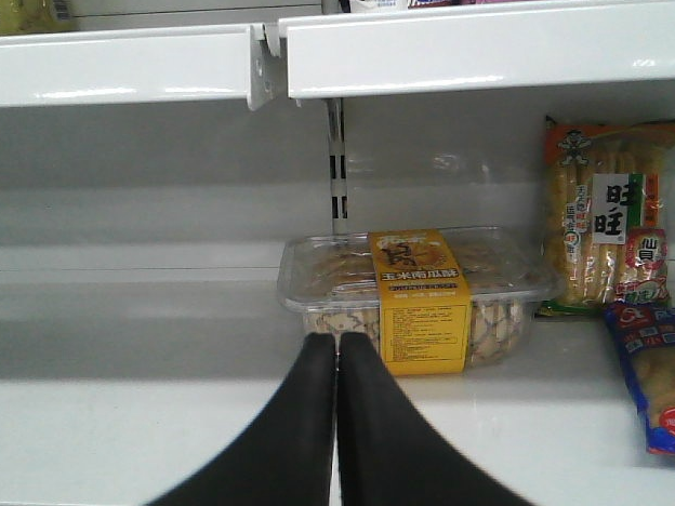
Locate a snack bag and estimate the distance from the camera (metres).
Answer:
(609,217), 0.529 metres

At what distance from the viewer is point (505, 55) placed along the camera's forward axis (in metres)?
0.20

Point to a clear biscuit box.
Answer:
(421, 298)

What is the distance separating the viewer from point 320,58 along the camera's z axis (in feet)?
0.67

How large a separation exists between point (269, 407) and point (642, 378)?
1.373 ft

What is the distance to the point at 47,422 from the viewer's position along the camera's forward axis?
446 millimetres

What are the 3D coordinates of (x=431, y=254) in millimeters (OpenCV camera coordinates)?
(85, 1, 484)

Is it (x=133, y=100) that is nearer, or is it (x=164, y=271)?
(x=133, y=100)

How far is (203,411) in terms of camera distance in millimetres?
449

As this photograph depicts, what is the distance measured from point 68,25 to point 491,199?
1.573ft

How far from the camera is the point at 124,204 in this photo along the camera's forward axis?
25.64 inches

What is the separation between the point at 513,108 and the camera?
1.850 ft

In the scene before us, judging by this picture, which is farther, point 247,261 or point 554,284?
point 247,261

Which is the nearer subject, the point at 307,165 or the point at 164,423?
the point at 164,423

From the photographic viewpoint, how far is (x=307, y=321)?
0.45m

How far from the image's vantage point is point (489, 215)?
611 millimetres

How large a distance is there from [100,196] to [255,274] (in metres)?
0.21

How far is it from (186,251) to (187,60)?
1.506ft

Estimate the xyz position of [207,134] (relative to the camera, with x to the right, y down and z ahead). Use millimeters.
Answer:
(-149, -136, 606)
